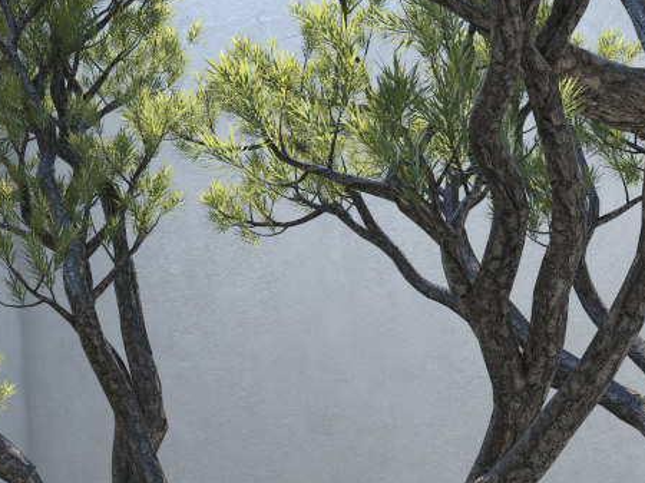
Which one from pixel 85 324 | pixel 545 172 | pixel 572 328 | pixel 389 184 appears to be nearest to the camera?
pixel 389 184

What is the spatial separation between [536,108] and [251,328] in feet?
11.3

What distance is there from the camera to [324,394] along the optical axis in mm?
4270

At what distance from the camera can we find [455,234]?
1.02 m

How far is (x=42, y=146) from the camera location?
1.78 metres

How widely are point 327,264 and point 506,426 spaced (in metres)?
3.30

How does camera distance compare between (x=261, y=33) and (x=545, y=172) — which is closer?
(x=545, y=172)

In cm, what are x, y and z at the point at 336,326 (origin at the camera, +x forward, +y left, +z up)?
(427, -5, -29)

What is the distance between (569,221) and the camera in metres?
0.92

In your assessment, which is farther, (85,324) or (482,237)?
(482,237)

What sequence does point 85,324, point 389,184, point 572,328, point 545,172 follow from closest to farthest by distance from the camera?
point 389,184 < point 85,324 < point 545,172 < point 572,328

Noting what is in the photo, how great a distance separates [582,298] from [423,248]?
2328 mm

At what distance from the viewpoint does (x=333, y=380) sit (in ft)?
14.0

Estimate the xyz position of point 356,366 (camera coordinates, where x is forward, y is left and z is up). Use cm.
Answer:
(426, -11, -42)

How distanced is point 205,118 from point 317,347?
2098 mm

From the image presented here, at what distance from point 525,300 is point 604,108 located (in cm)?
294

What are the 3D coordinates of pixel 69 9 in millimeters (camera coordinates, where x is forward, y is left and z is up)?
(1749, 348, 319)

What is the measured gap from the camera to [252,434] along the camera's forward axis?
4279 mm

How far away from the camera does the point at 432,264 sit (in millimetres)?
4256

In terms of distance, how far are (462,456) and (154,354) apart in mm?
1097

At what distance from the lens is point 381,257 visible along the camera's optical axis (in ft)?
14.0

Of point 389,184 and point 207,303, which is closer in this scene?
point 389,184

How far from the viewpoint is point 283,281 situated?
4.28 m
